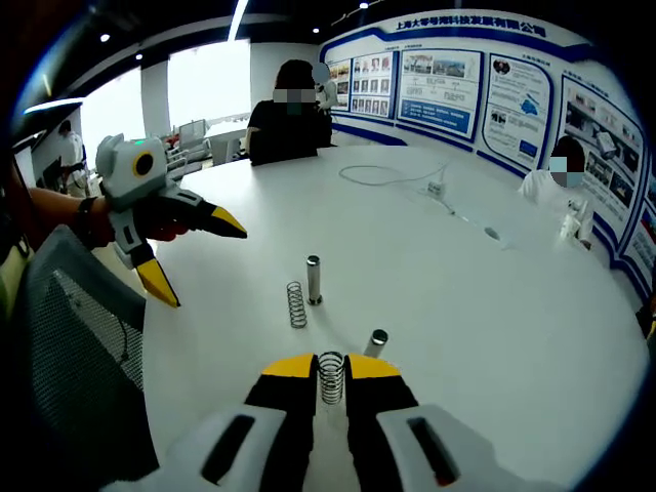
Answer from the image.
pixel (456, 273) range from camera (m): 0.265
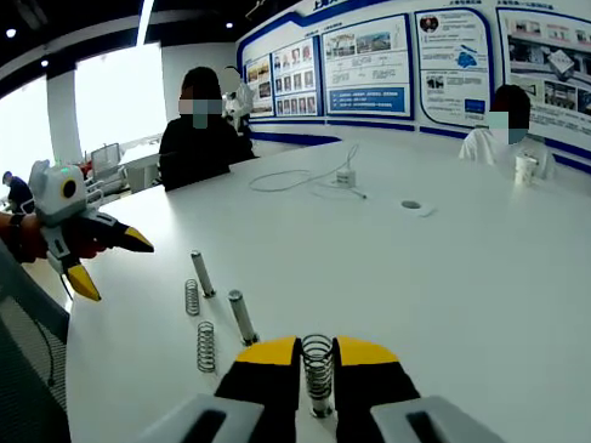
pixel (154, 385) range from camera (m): 0.165
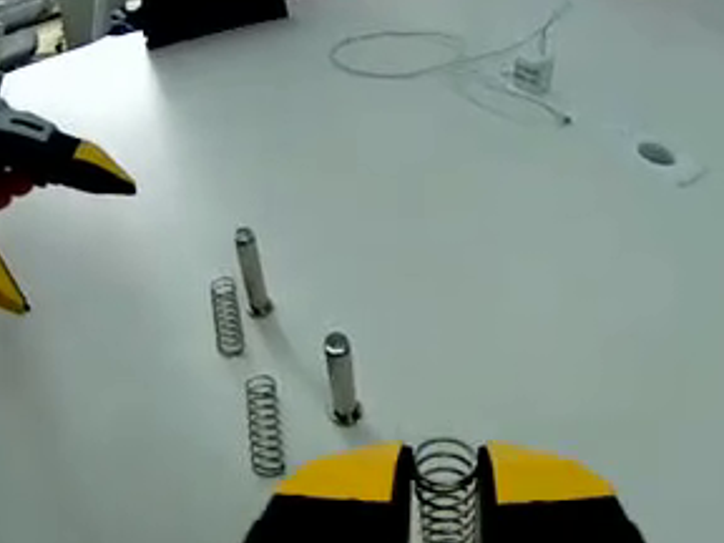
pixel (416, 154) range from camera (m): 0.443
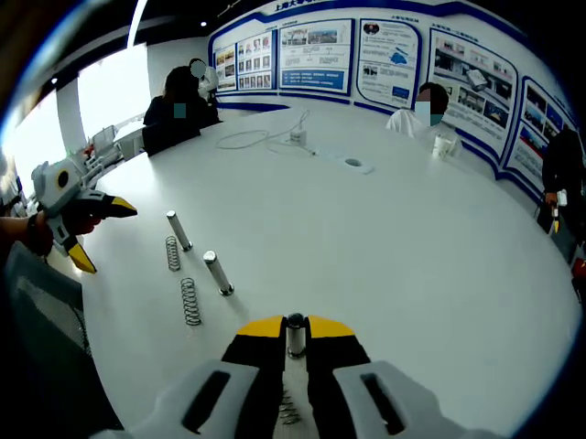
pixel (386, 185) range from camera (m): 0.355
